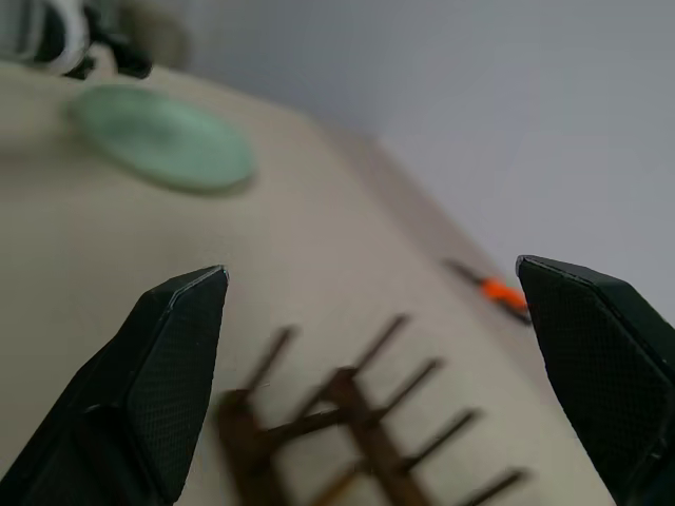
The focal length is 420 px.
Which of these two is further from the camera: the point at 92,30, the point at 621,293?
The point at 92,30
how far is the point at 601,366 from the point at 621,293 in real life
About 13 millimeters
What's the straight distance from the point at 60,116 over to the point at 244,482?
About 405 millimeters
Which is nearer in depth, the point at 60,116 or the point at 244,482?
The point at 244,482
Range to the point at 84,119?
About 443 millimeters
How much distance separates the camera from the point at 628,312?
About 68 millimeters
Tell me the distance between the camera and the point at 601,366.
About 71 millimeters
